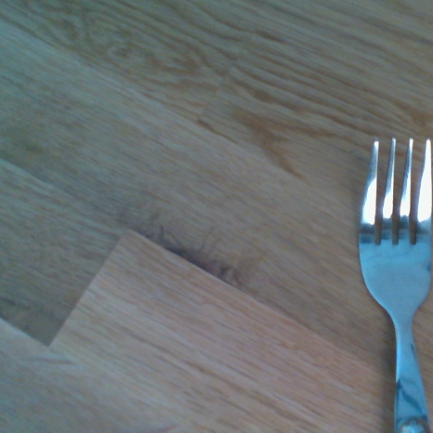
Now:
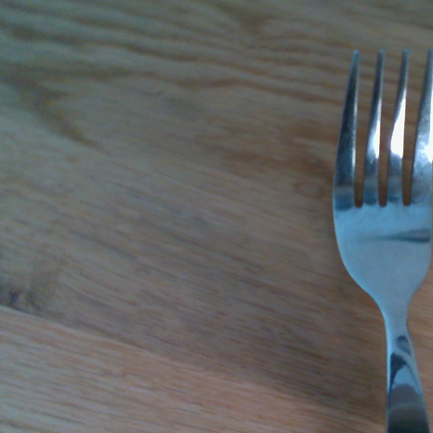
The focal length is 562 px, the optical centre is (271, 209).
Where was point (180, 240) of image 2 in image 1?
[352, 254]
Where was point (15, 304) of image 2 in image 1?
[223, 276]
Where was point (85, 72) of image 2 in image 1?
[302, 127]
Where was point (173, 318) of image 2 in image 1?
[338, 311]
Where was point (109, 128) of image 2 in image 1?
[313, 167]
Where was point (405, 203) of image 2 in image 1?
moved
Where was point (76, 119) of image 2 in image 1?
[291, 157]
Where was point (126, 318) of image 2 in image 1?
[304, 304]
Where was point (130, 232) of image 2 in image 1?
[316, 242]
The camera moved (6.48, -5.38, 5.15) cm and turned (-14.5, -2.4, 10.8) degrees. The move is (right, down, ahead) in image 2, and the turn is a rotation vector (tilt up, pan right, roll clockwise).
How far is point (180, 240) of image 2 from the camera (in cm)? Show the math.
Same point in image 1: (352, 254)
Lens distortion: small
Corrected for the turn = (352, 254) rotated by (14.5, 2.4, -10.8) degrees = (371, 93)
Shift in x = 371 - 180 = 191 px
Pixels from centre = 371 - 271 = 100 px
Depth = (focal length * move right - pixels from centre * move ahead) / shift = (562 * 6.48 - 100 * 5.15) / 191 = (3641.76 - 515) / 191 = 3126.76 / 191 = 16.4 cm
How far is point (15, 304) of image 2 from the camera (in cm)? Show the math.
Same point in image 1: (223, 276)
Lens distortion: small
Corrected for the turn = (223, 276) rotated by (14.5, 2.4, -10.8) degrees = (247, 139)
Shift in x = 247 - 15 = 232 px
Pixels from centre = 247 - 271 = -24 px
Depth = (focal length * move right - pixels from centre * move ahead) / shift = (562 * 6.48 - (-24) * 5.15) / 232 = (3641.76 - (-123.6)) / 232 = 3765.36 / 232 = 16.2 cm
